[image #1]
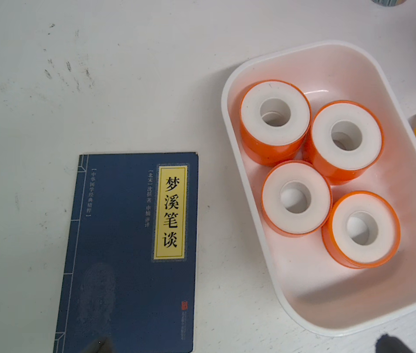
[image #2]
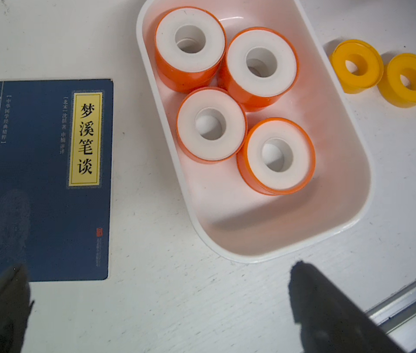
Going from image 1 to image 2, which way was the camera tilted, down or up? Down.
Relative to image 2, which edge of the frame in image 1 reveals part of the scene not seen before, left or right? Left.
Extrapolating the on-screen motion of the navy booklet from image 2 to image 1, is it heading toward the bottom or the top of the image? The bottom.
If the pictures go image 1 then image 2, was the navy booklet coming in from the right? Yes.
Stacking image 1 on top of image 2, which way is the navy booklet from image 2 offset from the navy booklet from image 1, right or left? Left.
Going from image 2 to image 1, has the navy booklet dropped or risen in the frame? Dropped.
